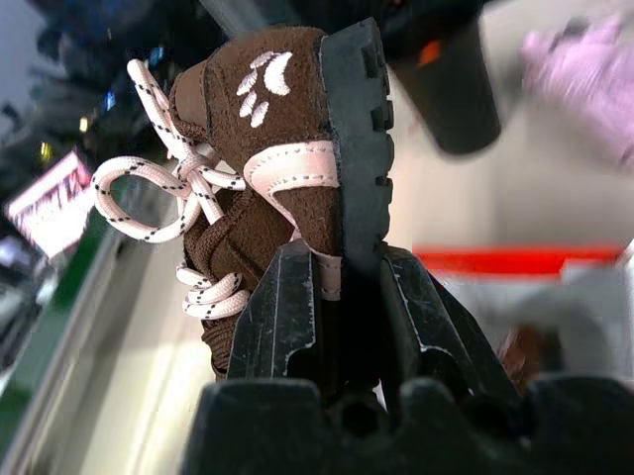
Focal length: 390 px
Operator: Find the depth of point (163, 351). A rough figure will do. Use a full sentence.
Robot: Seen from the camera, point (163, 351) lies at a depth of 43 cm.
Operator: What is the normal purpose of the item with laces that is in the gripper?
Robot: It is normally worn on the foot to protect it and provide comfort while walking.
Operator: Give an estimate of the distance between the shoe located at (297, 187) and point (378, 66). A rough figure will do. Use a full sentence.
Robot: In the real scene, the shoe located at (297, 187) and point (378, 66) are separated by 3 cm, point to point.
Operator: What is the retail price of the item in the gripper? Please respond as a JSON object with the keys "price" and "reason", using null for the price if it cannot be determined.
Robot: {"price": null, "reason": "The price cannot be determined from the photo."}
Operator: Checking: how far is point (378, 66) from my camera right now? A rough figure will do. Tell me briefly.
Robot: From the lens, point (378, 66) is about 8 cm away.
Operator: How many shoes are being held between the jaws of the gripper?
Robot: The gripper is holding one shoe.
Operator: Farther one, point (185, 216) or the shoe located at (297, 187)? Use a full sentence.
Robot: Comparing how far point (185, 216) and the shoe located at (297, 187) are from the camera, the farther is point (185, 216).
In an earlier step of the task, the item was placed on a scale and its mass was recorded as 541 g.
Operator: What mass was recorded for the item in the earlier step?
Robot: The recorded mass was 541 g.
